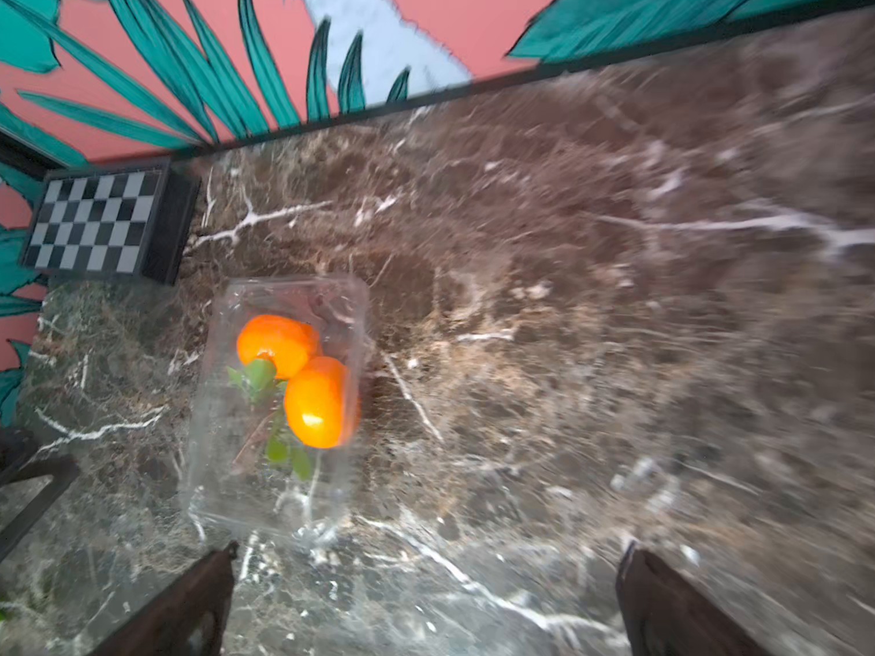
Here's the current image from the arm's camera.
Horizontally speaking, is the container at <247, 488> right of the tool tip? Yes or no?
no
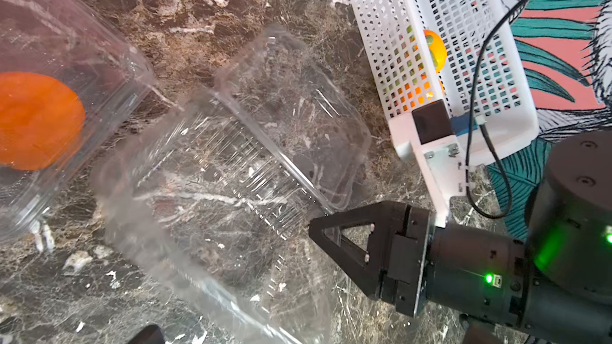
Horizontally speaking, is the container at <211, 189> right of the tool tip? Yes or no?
no
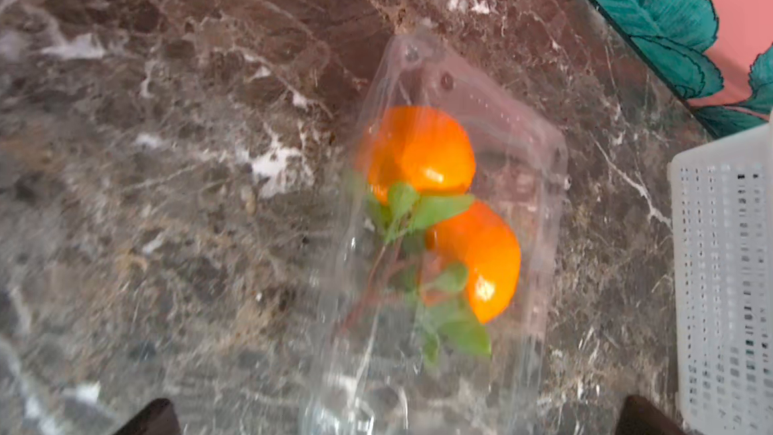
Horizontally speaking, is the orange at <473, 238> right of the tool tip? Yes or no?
yes
